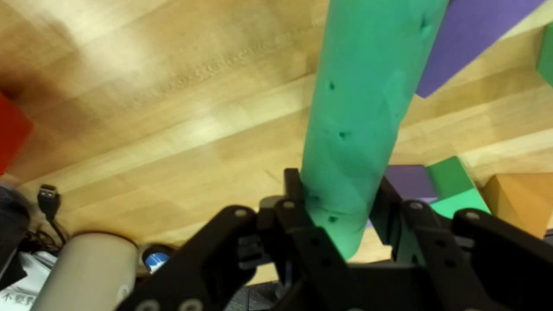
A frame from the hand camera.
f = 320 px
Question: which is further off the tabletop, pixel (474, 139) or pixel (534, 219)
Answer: It's pixel (534, 219).

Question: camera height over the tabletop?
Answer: The camera is at 7.0 in.

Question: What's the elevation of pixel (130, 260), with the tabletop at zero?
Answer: Its height is 0.8 in.

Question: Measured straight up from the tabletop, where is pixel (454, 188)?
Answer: Its height is 1.2 in.

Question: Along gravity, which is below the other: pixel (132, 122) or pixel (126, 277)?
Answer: Pixel (132, 122) is lower.

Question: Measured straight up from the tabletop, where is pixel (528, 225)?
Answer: It's 2.2 in up.

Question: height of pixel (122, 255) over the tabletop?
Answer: It's 0.8 in up.

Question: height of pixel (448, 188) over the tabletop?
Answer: Its height is 1.1 in.

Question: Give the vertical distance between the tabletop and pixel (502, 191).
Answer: Its height is 0.8 in.

